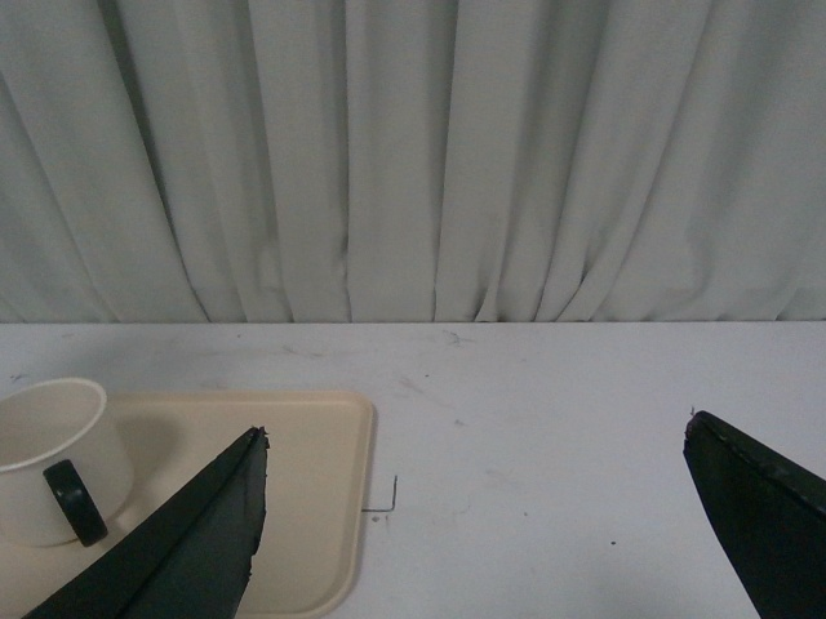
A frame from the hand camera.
Q1. Is the plate at (303, 490) right of the claw? Yes or no?
A1. No.

Q2. Would the mug at (52, 458) be to the right of the fingers in this picture? Yes or no?
A2. No.

